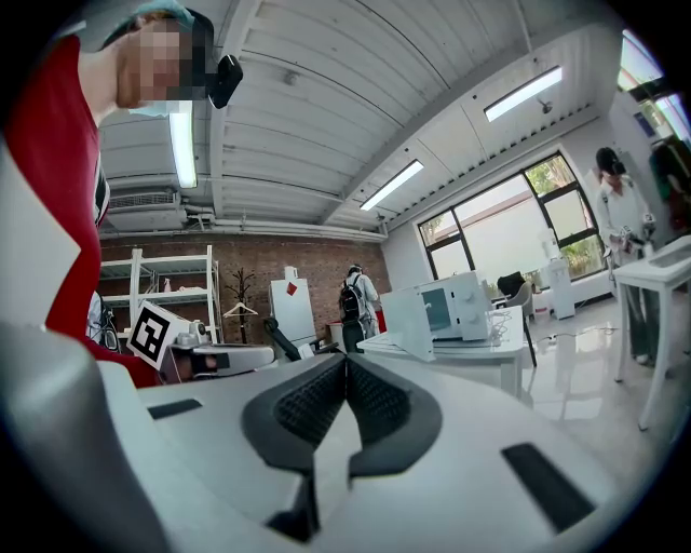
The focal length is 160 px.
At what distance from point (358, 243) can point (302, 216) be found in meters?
1.533

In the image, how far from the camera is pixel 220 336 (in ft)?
6.205

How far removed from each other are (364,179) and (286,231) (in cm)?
157.3

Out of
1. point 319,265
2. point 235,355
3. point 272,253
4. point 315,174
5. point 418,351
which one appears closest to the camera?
point 235,355

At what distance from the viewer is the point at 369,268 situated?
3.946 meters

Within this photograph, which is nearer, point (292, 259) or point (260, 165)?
point (260, 165)

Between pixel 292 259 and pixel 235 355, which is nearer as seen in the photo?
pixel 235 355

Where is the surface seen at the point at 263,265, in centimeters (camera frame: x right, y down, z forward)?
(-140.0, -15.0, 258.9)

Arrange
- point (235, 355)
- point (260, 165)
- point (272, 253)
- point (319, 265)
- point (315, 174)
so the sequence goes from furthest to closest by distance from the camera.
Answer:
point (319, 265) > point (272, 253) > point (315, 174) > point (260, 165) > point (235, 355)

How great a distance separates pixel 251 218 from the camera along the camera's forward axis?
2667 millimetres

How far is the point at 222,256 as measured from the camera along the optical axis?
224.2 centimetres

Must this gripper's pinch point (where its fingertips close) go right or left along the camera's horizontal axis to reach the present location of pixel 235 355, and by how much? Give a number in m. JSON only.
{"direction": "left", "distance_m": 0.129}

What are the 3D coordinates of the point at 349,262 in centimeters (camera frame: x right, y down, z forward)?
(5.3, -24.7, 364.0)

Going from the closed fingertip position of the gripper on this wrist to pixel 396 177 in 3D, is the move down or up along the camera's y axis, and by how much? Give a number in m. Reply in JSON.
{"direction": "up", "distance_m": 1.344}

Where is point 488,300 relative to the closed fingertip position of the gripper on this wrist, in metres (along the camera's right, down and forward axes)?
(0.588, 0.057, 0.438)

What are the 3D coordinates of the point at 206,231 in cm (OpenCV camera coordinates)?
(-217.2, -65.7, 204.0)

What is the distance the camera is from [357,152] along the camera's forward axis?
6.128 ft

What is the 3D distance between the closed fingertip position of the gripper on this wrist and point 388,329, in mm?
722

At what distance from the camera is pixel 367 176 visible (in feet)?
6.843

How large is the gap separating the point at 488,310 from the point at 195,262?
2657mm

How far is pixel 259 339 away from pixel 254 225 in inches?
70.65

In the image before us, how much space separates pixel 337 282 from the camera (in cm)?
334.3

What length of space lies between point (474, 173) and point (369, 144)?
2.156 meters

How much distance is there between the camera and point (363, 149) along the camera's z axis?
1.830 metres

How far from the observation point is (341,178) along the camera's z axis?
2.295 metres

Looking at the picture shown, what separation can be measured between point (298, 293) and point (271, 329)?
2.264 ft

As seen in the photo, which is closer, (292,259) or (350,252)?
(292,259)
